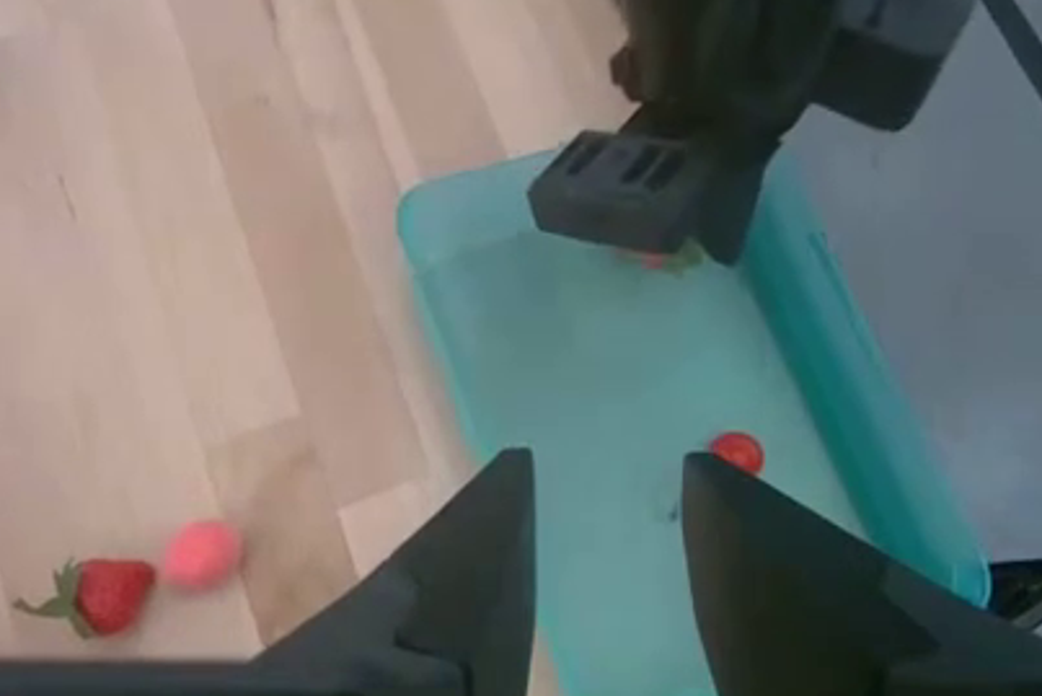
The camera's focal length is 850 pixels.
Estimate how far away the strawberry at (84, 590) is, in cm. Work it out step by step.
Real size ≈ 3.0 cm
Edges: (84, 562), (84, 637)
Size in pixels = 637 - 562 = 75 px
Depth = focal length * real size / size in pixels = 850 * 3.0 / 75 = 34.0 cm
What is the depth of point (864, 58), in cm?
27.5
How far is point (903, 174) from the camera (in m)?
1.56
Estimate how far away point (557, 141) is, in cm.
45.6
